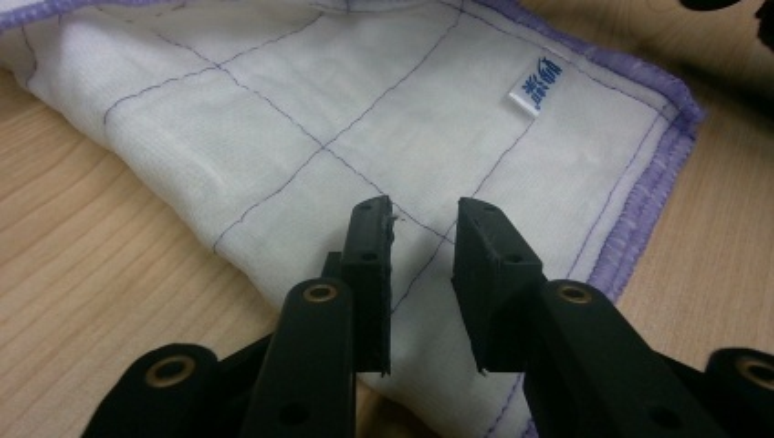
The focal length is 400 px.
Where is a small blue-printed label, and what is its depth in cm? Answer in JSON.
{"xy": [535, 84], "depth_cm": 15.4}
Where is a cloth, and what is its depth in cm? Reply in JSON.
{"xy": [280, 110], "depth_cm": 13.3}
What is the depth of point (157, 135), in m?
0.101
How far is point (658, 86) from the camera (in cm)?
15.6
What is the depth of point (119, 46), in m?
0.106
